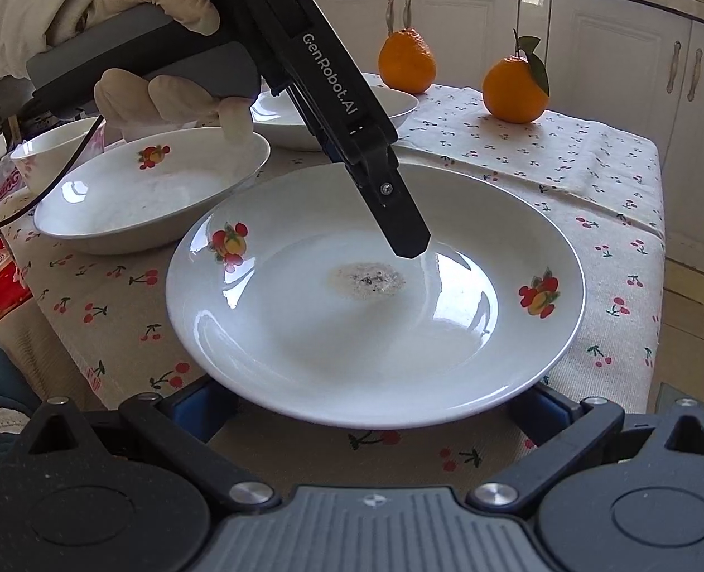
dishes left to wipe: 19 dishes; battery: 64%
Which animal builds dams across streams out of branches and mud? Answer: Beavers build dams across streams out of branches and mud.
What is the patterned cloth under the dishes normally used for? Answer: It is normally used to cover and protect a table.
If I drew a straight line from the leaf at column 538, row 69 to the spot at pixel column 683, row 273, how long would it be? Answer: 38.2 inches
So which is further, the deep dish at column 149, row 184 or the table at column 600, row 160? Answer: The table
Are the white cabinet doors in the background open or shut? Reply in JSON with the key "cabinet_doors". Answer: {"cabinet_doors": "shut"}
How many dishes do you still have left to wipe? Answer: I have 19 dishes left to wipe.
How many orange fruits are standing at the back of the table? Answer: There are two orange fruits at the back of the table.
